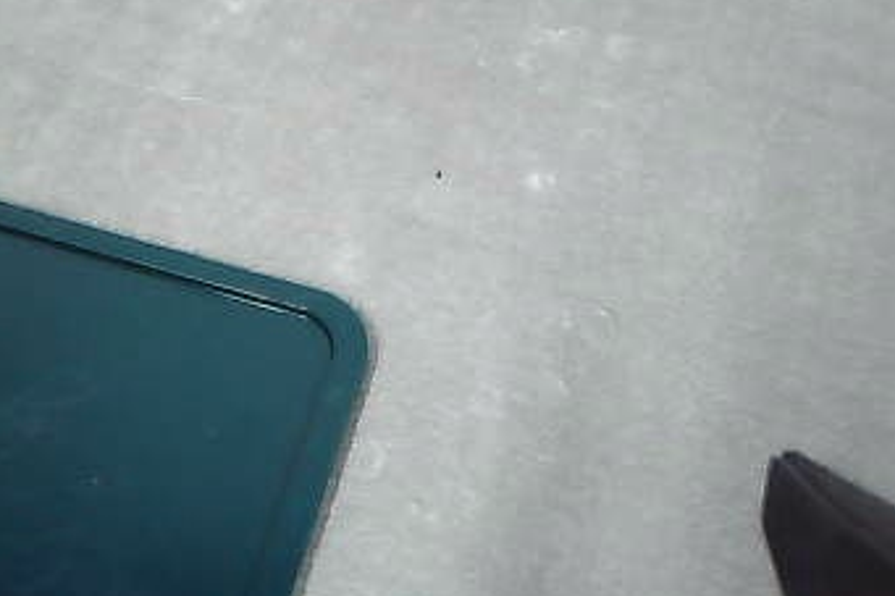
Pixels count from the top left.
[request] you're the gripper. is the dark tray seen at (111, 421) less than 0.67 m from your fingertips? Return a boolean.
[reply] True
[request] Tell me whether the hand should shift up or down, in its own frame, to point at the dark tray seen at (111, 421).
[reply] Down
